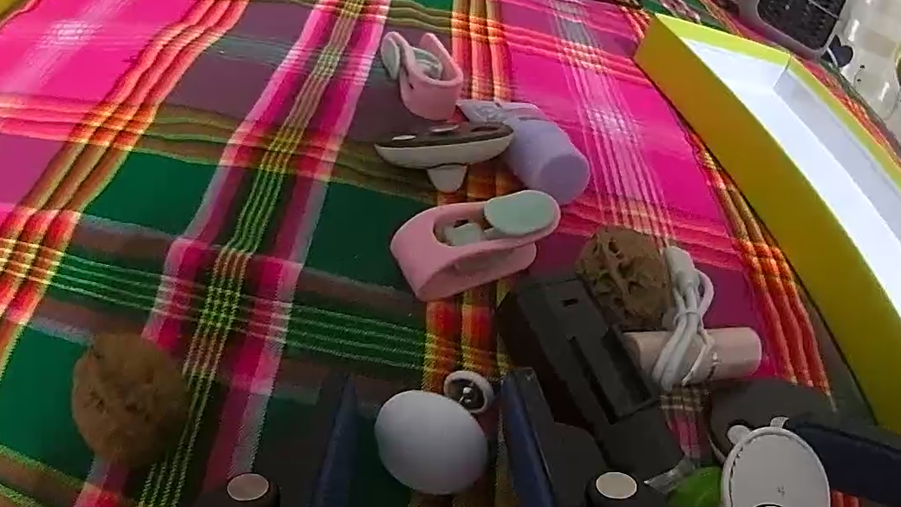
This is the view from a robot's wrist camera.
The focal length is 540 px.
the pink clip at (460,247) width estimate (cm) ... 2.4
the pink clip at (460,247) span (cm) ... 5.0
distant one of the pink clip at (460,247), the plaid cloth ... plaid cloth
